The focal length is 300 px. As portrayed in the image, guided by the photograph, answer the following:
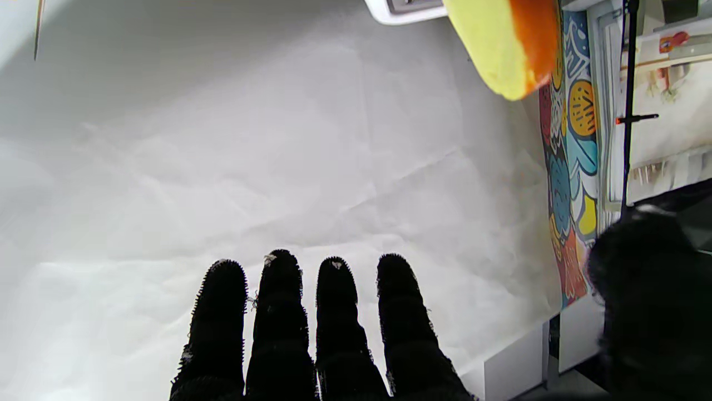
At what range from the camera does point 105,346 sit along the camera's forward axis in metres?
0.520

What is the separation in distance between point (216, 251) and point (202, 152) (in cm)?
18.3

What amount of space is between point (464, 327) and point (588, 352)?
85.63 inches

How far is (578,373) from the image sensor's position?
2.214m

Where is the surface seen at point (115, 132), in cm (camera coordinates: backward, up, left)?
(-48.8, 11.5, 37.6)

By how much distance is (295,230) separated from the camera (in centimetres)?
61.9

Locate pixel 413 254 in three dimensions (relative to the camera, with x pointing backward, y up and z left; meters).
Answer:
(-0.725, -0.120, -0.154)

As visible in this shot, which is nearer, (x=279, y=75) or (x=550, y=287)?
(x=279, y=75)

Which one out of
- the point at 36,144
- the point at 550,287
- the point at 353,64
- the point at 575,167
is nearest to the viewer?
the point at 36,144

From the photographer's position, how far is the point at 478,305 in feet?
2.785

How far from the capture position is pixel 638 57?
200.0cm

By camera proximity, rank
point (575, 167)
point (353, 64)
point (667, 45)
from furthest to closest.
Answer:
point (667, 45), point (575, 167), point (353, 64)

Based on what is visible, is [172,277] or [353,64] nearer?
[172,277]

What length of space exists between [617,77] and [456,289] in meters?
0.958

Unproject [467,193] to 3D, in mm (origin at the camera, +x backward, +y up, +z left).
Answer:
(-777, 27, -305)

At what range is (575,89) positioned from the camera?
1.006 meters

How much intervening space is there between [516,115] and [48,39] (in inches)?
40.01

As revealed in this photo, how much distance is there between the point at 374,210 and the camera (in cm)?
67.7

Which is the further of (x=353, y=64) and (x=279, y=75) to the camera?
(x=353, y=64)

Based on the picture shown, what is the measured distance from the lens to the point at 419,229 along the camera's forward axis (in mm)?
724

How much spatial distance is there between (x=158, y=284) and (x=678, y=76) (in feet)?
11.119

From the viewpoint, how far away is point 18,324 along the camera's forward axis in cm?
46.6

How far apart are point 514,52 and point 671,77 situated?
125.55 inches
